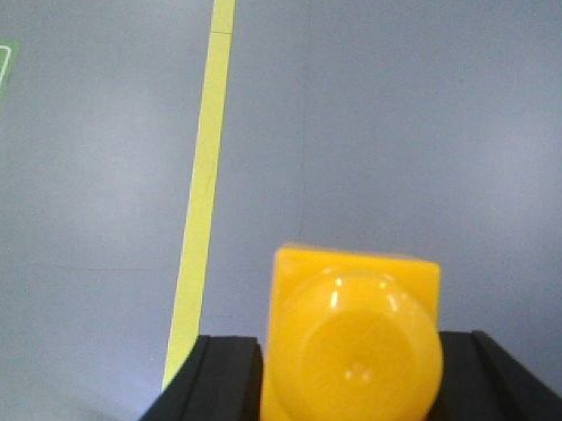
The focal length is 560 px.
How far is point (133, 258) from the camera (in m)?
1.196
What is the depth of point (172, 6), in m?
1.465
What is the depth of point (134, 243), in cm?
121.1
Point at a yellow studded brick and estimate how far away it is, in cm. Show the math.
Position in the image: (354, 359)
Opposite edges: (264, 379), (436, 396)
Size in pixels = √((436 - 264)² + (396 - 379)²) = 173 px
Actual size ≈ 3.3 cm
Distance = focal length × actual size / size in pixels = 560 × 3.3 / 173 = 10.7 cm
